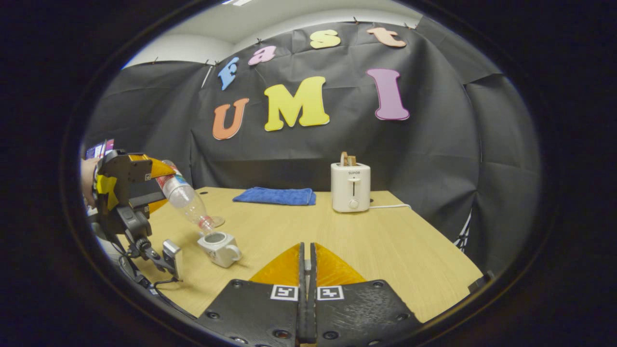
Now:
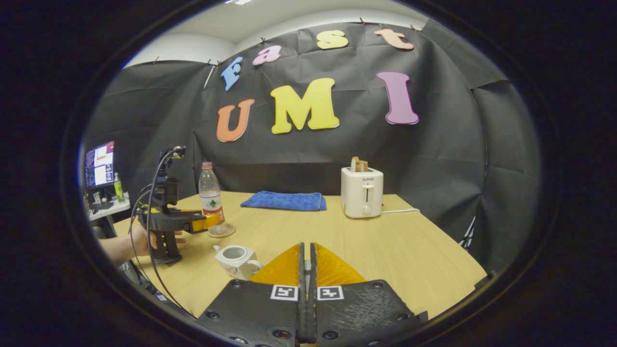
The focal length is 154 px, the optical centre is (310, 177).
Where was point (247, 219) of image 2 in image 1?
[237, 212]
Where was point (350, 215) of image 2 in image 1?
[337, 209]
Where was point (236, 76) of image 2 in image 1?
[232, 76]
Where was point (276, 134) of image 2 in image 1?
[269, 131]
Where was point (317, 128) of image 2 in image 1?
[308, 125]
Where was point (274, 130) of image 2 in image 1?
[266, 127]
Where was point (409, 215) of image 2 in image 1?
[399, 210]
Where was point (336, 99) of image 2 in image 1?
[326, 96]
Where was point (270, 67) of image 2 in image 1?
[264, 67]
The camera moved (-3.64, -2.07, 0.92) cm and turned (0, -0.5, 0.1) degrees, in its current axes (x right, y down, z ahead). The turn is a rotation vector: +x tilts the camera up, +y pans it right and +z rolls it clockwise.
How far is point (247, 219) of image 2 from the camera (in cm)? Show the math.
Match in image 1: (237, 212)
Lens distortion: too large to triangulate
Depth ≈ 48.8 cm
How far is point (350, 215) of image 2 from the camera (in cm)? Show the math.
Match in image 1: (337, 209)
Lens distortion: too large to triangulate
Depth ≈ 47.7 cm
